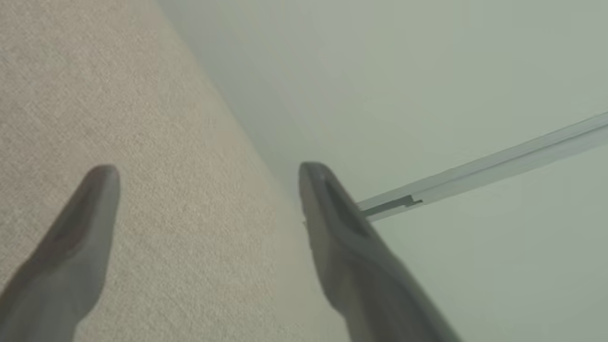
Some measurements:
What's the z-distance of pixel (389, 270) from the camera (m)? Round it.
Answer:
0.08
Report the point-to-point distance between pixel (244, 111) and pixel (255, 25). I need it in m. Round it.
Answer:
0.16
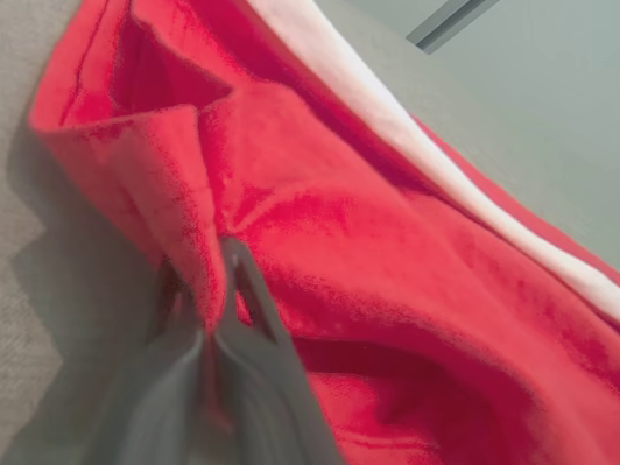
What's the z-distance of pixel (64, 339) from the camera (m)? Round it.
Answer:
0.11
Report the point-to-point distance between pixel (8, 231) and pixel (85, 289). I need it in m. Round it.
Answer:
0.02
